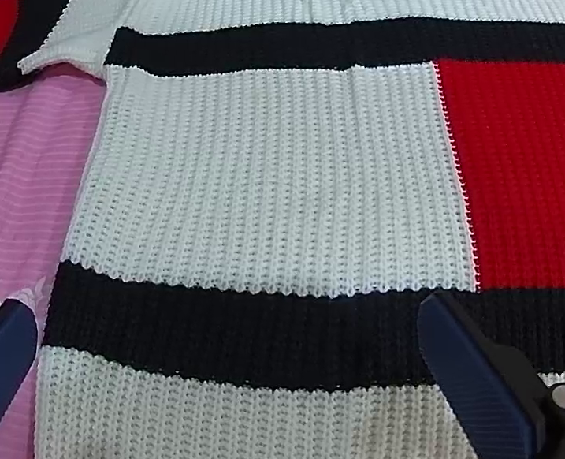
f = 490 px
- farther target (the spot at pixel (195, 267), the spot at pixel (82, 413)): the spot at pixel (195, 267)
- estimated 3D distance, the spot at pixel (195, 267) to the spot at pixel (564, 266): 19.6 cm
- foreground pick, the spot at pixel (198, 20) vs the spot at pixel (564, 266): the spot at pixel (564, 266)
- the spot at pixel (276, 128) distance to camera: 28.5 cm
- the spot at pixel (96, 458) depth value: 20.0 cm
